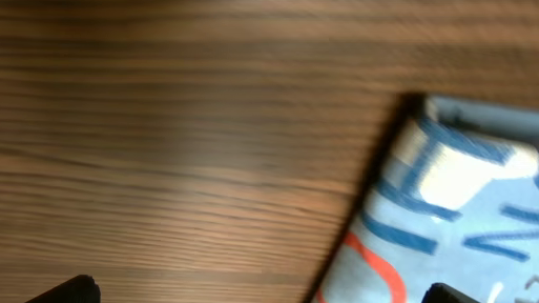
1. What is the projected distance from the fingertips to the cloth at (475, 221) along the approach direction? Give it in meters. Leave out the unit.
0.052
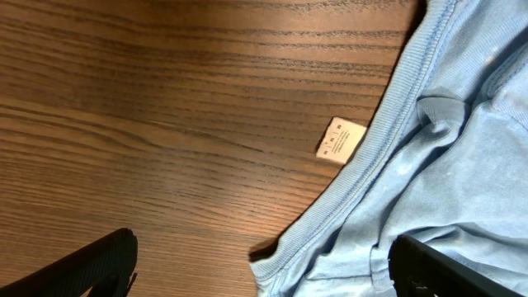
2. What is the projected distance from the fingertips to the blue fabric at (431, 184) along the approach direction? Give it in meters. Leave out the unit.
0.066
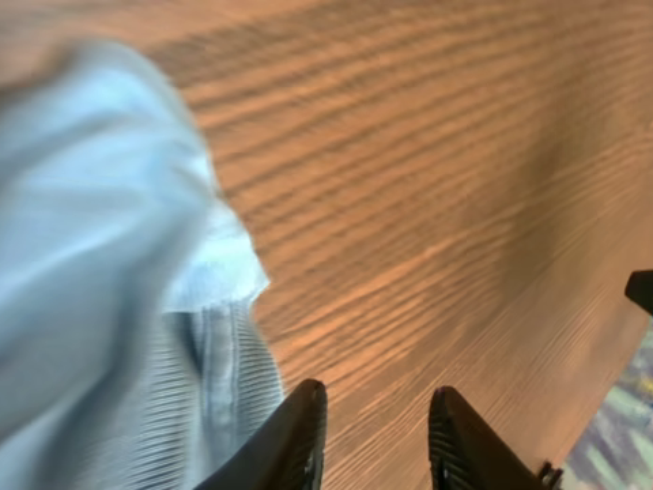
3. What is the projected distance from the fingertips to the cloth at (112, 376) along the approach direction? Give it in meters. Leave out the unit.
0.020
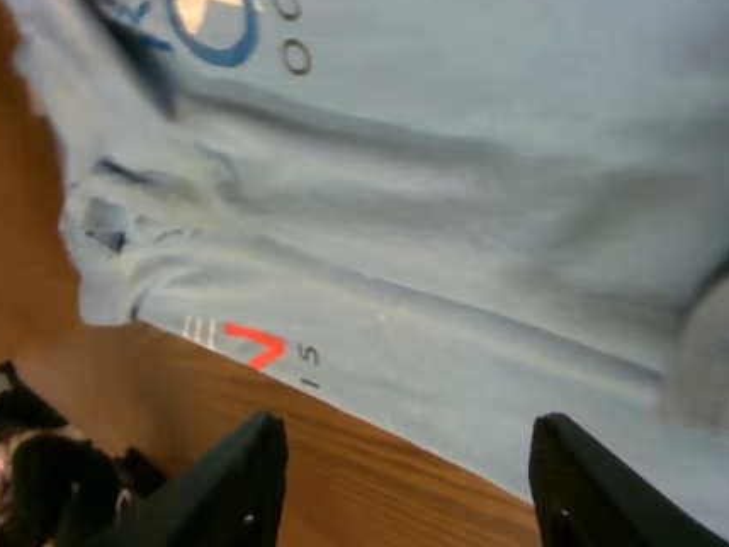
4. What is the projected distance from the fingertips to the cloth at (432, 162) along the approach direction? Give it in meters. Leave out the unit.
0.109
